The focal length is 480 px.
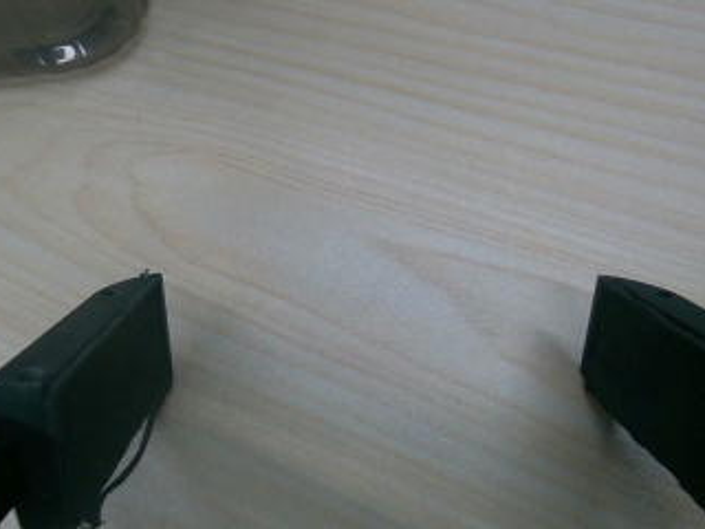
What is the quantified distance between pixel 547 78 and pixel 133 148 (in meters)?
0.124

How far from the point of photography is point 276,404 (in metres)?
0.101

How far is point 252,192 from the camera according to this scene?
0.125 m

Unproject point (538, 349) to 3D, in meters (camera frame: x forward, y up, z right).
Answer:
(0.108, -0.019, 0.041)

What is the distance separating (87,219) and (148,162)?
0.023 m

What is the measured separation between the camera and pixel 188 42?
0.151 meters

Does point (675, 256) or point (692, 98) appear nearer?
point (675, 256)

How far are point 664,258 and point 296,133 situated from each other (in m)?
0.100

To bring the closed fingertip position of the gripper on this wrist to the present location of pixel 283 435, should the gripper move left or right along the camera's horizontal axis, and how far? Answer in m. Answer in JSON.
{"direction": "left", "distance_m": 0.018}

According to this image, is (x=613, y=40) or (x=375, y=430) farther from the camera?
(x=613, y=40)

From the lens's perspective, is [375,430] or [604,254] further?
[604,254]

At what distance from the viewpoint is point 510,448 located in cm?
9.8

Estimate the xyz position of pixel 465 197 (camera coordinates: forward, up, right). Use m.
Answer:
(0.126, 0.018, 0.029)

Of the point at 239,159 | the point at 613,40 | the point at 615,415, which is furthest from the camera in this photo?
the point at 613,40

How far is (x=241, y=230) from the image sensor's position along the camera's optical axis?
0.120 m

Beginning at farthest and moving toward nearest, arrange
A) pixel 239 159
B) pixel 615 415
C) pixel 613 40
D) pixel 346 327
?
pixel 613 40 > pixel 239 159 > pixel 346 327 > pixel 615 415

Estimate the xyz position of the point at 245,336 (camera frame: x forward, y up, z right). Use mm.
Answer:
(108, -16, -24)

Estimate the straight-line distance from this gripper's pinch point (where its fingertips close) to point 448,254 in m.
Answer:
0.022

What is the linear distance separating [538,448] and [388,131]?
0.088 meters

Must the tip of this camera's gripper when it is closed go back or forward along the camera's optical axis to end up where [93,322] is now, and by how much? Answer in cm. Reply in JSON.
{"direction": "back", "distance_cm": 4.6}

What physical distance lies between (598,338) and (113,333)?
3.16 inches

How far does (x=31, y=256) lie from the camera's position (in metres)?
0.115

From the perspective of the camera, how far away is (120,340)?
6.9cm

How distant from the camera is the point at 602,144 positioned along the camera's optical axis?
136 mm

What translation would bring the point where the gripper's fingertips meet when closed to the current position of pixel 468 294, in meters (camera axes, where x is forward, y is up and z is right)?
(0.001, -0.001, 0.023)

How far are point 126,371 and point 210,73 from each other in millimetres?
106

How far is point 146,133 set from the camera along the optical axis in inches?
5.26
